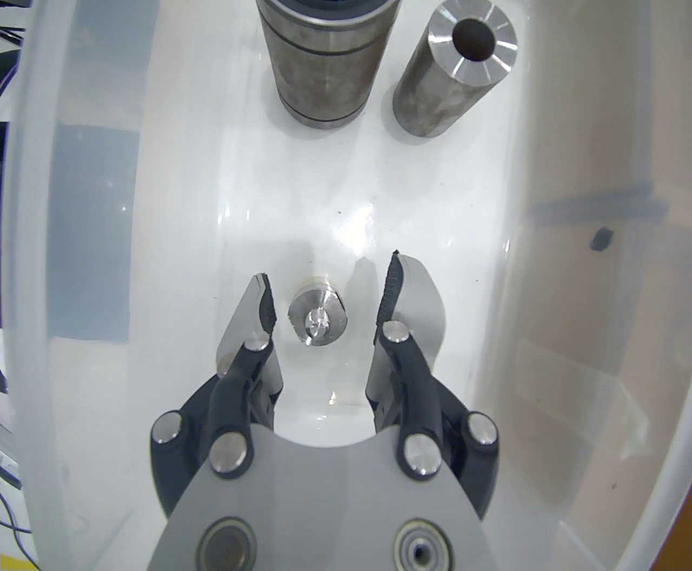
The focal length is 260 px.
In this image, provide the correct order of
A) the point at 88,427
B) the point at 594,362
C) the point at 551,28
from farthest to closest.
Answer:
the point at 88,427
the point at 551,28
the point at 594,362

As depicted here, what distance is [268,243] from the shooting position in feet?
0.48

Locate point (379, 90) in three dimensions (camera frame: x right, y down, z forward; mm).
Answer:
(25, -104, 140)

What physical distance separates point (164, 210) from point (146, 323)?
0.213 feet

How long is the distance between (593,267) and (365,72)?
126mm

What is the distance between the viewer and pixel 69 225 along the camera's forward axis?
13.9cm

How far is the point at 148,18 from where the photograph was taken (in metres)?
0.13

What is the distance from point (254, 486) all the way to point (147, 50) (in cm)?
20.3

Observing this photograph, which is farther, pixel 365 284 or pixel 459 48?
pixel 365 284

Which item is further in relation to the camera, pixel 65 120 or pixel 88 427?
pixel 88 427

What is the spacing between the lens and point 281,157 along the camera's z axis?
14.1 centimetres

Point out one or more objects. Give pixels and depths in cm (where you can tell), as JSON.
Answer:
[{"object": "dark banded metal sleeve", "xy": [324, 59], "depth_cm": 8.6}, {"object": "lighter steel bushing", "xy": [451, 72], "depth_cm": 9.2}, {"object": "small silver stud", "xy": [318, 324]}]

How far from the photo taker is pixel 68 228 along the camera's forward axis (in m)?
0.14

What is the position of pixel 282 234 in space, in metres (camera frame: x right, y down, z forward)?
(-0.030, -0.023, 0.146)

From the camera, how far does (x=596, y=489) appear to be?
8.9 cm

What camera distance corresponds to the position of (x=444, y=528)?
45 mm

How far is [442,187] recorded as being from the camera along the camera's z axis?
0.15m

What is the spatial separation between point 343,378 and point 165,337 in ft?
0.35
